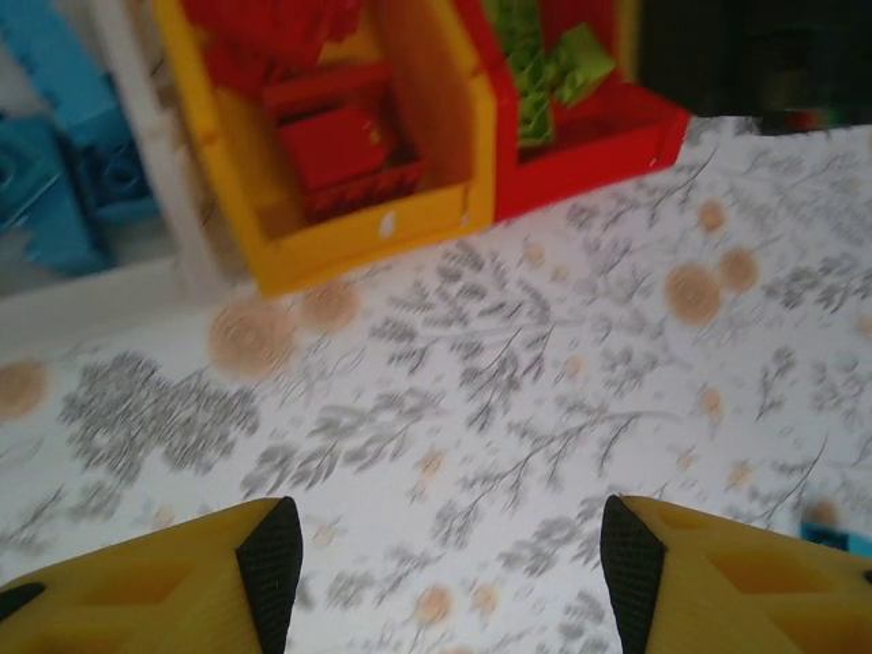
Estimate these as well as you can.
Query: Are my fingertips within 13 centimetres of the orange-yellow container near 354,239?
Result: No.
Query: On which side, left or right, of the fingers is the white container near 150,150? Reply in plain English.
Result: For alignment with the white container near 150,150, the direction of travel is left.
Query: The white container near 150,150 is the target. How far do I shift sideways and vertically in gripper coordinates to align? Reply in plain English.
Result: In the tool frame, pointing the fingers straight at the white container near 150,150 calls for a shift of 4 inches left and 2 inches up.
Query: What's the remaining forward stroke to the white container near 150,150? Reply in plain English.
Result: The gripper's remaining advance to be level with the white container near 150,150 is 5 inches.
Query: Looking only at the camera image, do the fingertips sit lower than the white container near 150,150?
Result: Yes.
